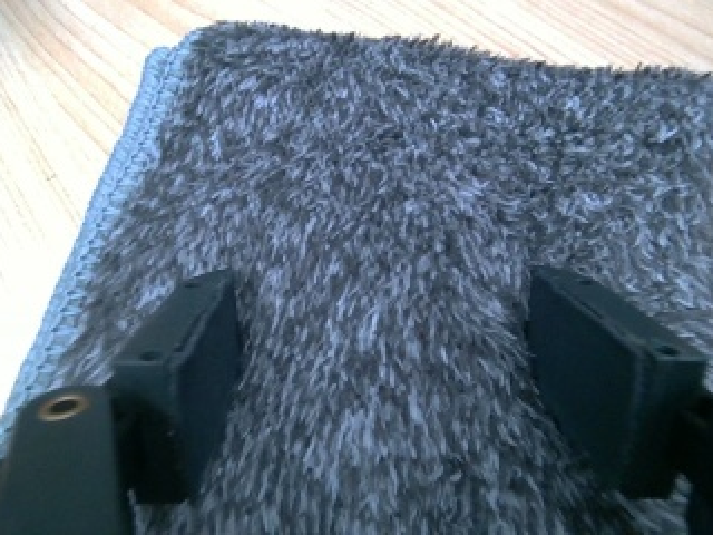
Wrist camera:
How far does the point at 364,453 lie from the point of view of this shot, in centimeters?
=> 8.2 centimeters
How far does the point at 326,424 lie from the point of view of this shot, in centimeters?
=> 8.4 centimeters
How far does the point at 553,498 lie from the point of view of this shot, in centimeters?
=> 7.9 centimeters
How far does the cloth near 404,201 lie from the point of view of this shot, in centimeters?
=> 10.4 centimeters
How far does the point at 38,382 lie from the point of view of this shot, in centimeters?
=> 8.7 centimeters
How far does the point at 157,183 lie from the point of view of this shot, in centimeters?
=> 10.9 centimeters
